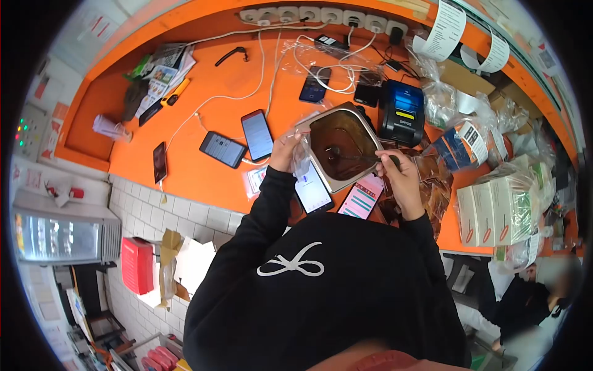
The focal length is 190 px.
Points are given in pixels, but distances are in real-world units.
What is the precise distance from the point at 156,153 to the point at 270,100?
1.532 feet

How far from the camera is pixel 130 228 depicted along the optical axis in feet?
4.453

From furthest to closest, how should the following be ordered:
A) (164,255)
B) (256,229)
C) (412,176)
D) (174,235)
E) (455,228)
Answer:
(174,235) → (164,255) → (455,228) → (256,229) → (412,176)

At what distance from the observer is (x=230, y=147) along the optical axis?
0.519 meters

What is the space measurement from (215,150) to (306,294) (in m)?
0.485

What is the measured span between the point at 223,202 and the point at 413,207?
0.464m

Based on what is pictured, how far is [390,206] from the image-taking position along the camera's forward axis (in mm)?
453

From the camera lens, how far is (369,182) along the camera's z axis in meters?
0.462

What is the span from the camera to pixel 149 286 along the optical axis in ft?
2.109

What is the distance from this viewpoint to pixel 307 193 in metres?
0.482

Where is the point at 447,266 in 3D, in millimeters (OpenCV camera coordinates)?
(1075, 517, 1004)

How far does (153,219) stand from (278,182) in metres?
1.658

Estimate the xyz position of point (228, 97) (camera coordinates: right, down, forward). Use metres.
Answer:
(-0.243, -0.333, 0.552)

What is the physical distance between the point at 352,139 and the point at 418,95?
242mm

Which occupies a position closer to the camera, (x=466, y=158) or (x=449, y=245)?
(x=466, y=158)

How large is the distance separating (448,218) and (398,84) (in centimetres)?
41.0

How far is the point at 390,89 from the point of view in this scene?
0.430 m

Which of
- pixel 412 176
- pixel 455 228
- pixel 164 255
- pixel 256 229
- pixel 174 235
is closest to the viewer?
pixel 412 176

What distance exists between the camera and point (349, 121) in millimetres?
426

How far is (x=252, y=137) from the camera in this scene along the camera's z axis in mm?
513

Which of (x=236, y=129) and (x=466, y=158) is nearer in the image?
(x=466, y=158)

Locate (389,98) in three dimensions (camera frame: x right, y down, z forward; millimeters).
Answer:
(241, -259, 421)

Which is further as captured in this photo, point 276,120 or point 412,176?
point 276,120
